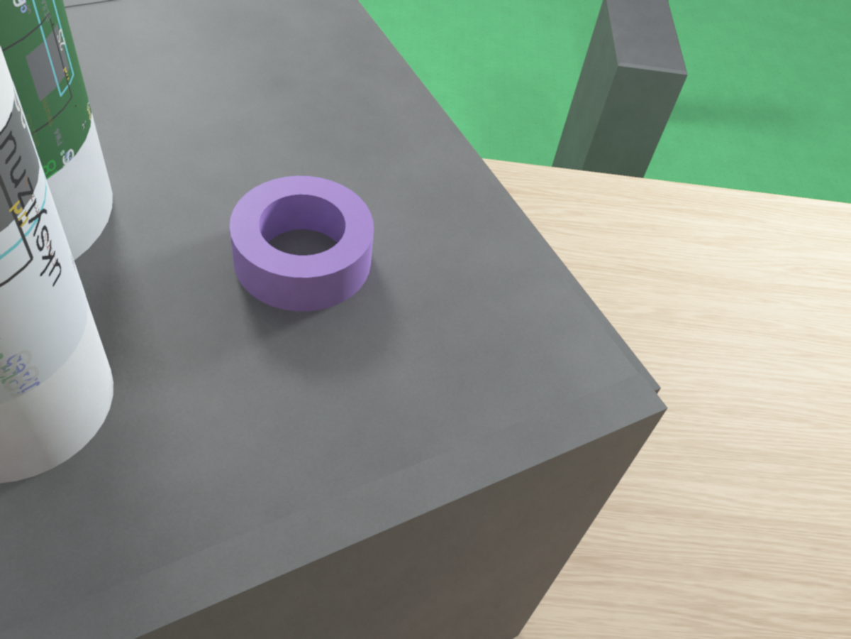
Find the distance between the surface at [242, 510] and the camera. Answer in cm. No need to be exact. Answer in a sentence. The depth is 24 centimeters.
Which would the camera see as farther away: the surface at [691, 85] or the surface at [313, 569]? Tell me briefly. Looks like the surface at [691, 85].
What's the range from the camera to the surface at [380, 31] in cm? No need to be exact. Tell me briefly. Depth: 41 centimeters.
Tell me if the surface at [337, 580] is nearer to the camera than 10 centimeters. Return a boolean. False
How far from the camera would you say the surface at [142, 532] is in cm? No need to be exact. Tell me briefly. Depth: 24 centimeters.
